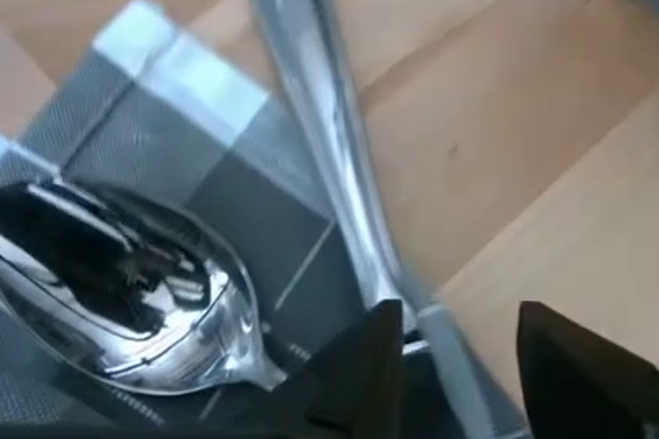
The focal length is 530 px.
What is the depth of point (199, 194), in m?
0.128
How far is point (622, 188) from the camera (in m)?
0.144
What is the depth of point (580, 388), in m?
0.073
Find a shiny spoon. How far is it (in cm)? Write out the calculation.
Location: (127, 288)
Opposite edges: (99, 378), (165, 205)
Apparent span = sqrt((165 - 99)**2 + (378 - 205)**2) = 185 px
Real span ~ 3.9 cm
Distance from the camera = focal length * real span / apparent span = 530 * 3.9 / 185 = 11.2 cm
